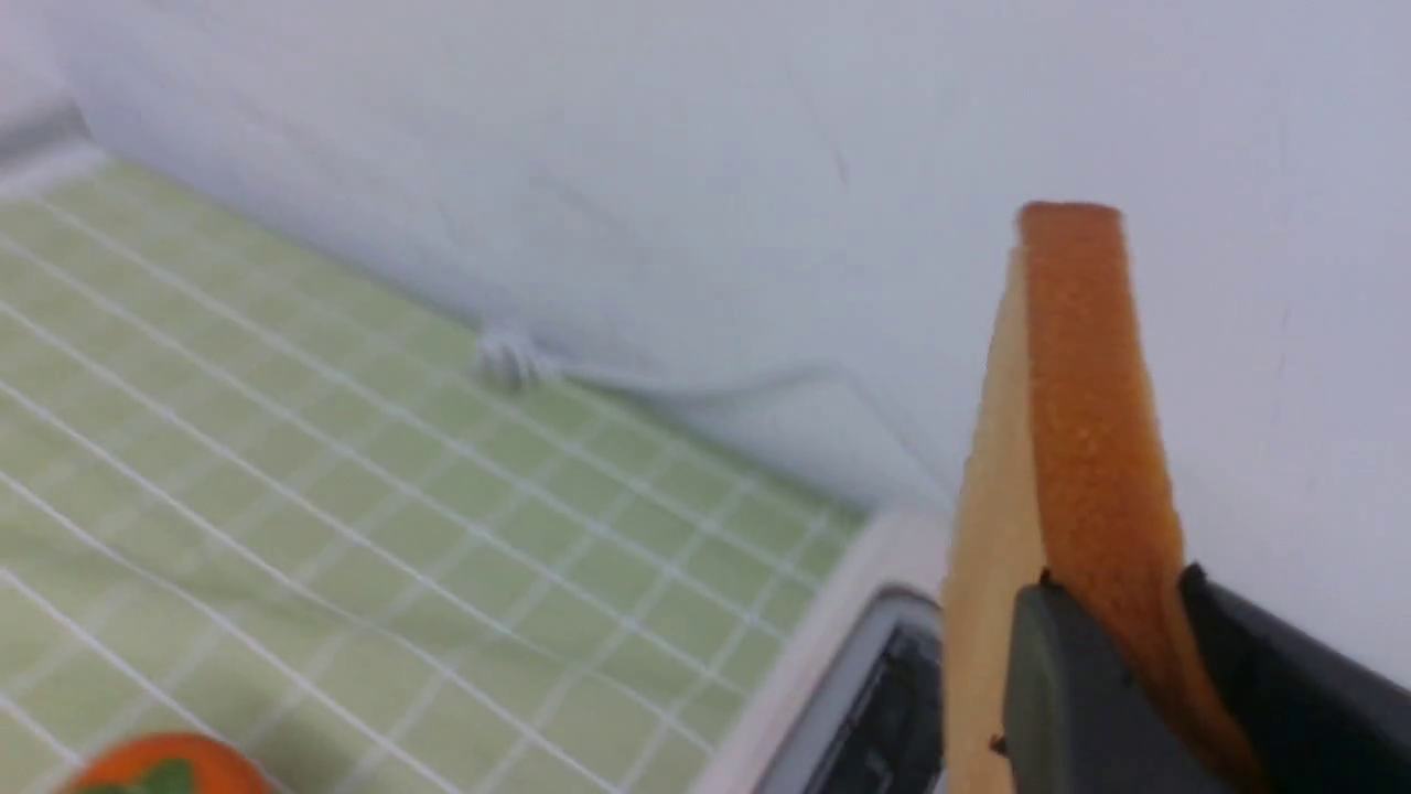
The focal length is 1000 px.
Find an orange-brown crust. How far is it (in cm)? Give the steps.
Position in the image: (1109, 522)
Edges: (1041, 523), (1171, 490)
Size in the image = sqrt((1171 - 1041)^2 + (523 - 490)^2) = 134 px
True size ≈ 1.6 cm
Depth = focal length * true size / size in the image = 1000 * 1.6 / 134 = 11.9 cm
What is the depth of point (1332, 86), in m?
0.357
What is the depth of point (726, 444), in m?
0.622
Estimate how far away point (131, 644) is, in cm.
47.7
